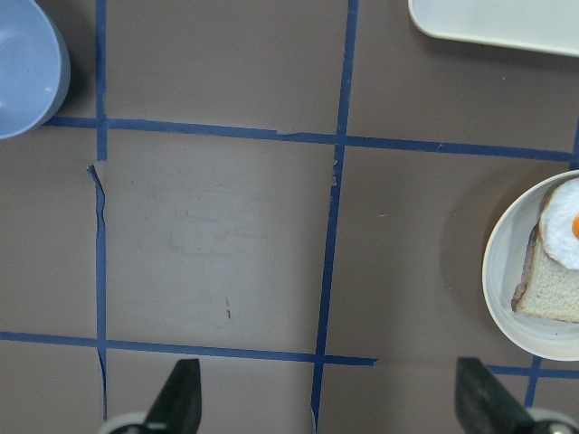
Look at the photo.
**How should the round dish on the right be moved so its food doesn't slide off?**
Keep it level and move slowly

**Tell me the distance from the viewpoint to the surface at column 320, row 39. Measure in centimetres.**
40.3

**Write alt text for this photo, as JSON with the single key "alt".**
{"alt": "Top-down view of a blue-taped tabletop with an egg and bread on a white plate, a blue dish and a white tray"}

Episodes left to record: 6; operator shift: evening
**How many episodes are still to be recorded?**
6 episodes

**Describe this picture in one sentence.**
A tabletop marked with a grid of blue tape holds a white plate with bread and a fried egg, a blue round dish and part of a white tray, with two dark gripper fingertips at the bottom edge.

